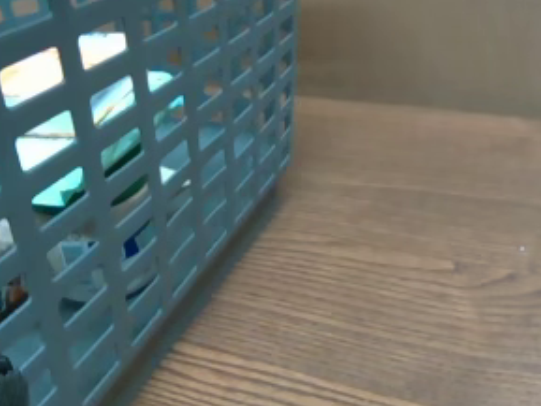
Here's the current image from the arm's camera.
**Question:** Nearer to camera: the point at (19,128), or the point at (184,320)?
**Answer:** the point at (19,128)

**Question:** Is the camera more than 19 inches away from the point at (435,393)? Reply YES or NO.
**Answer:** NO

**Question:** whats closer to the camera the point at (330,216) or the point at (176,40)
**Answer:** the point at (176,40)

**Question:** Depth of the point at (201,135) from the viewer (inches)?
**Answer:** approx. 13.6 inches

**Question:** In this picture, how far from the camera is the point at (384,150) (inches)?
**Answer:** approx. 22.7 inches

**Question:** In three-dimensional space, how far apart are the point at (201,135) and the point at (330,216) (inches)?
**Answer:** approx. 6.8 inches

